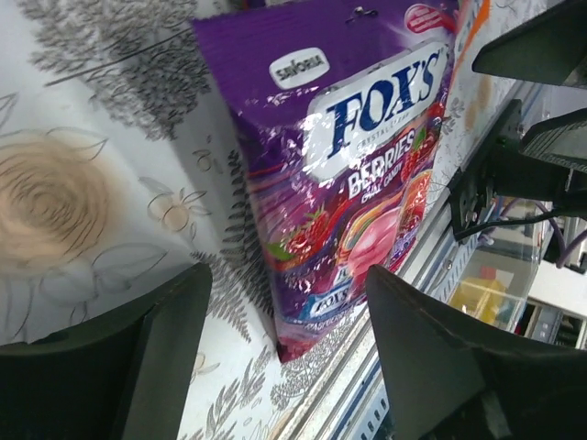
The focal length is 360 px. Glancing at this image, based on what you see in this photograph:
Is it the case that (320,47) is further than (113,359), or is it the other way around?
(320,47)

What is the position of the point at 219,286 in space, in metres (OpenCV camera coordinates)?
(-0.034, 0.027, 0.159)

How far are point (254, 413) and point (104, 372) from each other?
0.489 ft

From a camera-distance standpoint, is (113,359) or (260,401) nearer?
(113,359)

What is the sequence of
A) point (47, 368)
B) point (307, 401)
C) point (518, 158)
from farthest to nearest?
point (518, 158) > point (307, 401) > point (47, 368)

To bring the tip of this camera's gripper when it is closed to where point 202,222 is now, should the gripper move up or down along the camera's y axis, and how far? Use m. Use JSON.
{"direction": "up", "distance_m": 0.020}

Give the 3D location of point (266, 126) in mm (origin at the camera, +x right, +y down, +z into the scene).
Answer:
(-9, -29, 105)

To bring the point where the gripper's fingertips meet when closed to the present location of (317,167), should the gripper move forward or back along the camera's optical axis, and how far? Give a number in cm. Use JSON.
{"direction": "back", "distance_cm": 2.4}

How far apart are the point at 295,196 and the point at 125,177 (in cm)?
5.8

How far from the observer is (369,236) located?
0.178m

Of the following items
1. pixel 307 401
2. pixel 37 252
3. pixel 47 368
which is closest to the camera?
pixel 47 368

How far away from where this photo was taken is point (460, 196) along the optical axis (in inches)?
13.24

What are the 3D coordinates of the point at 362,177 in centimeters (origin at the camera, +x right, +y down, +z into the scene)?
(2.8, -2.0, 15.0)

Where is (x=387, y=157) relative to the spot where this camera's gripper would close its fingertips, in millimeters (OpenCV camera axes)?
(45, -49, 9)

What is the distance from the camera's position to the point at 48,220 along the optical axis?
0.106 m

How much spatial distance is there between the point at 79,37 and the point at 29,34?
0.040 feet

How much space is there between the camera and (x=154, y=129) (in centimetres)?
12.4

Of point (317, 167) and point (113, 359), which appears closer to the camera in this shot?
point (113, 359)

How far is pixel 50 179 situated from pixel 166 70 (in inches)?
2.06

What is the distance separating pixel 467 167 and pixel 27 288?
1.208 feet

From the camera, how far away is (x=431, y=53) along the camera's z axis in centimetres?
15.1

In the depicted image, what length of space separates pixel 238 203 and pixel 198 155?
2.9 cm

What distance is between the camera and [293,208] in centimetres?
12.7

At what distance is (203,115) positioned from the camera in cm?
13.7

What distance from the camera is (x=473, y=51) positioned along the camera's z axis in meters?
0.318

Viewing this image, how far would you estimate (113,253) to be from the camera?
12.2cm

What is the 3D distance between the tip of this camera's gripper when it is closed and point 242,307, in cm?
3.8
